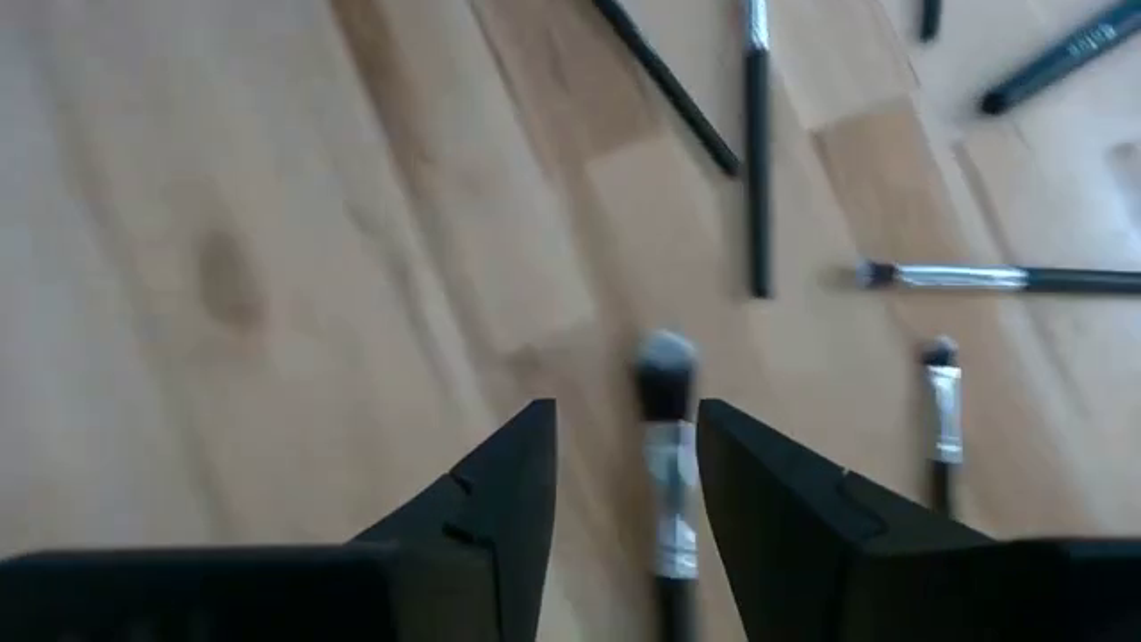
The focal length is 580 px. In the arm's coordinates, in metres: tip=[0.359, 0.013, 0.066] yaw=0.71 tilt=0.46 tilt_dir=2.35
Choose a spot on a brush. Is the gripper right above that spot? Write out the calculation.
Brush: pixel (667, 353)
Spot straight below the gripper: (622, 402)
Error right in the picture ≈ 0.014 m
Error up in the picture ≈ 0.015 m
Picture right, in the arm's axes = (cos(yaw), sin(yaw)) = (cos(0.71), sin(0.71)) = (0.758, 0.652)
Picture up, in the arm's axes = (-sin(yaw), cos(yaw)) = (-0.652, 0.758)
Move = error right · picture right + error up · picture up = 0.014 · (0.758, 0.652) + 0.015 · (-0.652, 0.758) = (0.001, 0.020) m
New position = tip + move = (0.359, 0.013) + (0.001, 0.020) = (0.360, 0.033) m
Distance to move = √(0.001² + 0.020²) = 0.02002 m
Lined up (within 0.02 m)? 0.02002 ≥ 0.02, so no
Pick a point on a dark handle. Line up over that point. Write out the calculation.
Dark handle: pixel (758, 195)
Spot straight below the gripper: (622, 402)
Error right in the picture ≈ 0.045 m
Error up in the picture ≈ 0.067 m
Picture right, in the arm's axes = (cos(yaw), sin(yaw)) = (cos(0.71), sin(0.71)) = (0.758, 0.652)
Picture up, in the arm's axes = (-sin(yaw), cos(yaw)) = (-0.652, 0.758)
Move = error right · picture right + error up · picture up = 0.045 · (0.758, 0.652) + 0.067 · (-0.652, 0.758) = (-0.010, 0.080) m
New position = tip + move = (0.359, 0.013) + (-0.010, 0.080) = (0.349, 0.093) m
Distance to move = √((-0.010)² + 0.080²) = 0.081 m
Lined up before moving (within 0.02 m)? 0.081 ≥ 0.02, so no
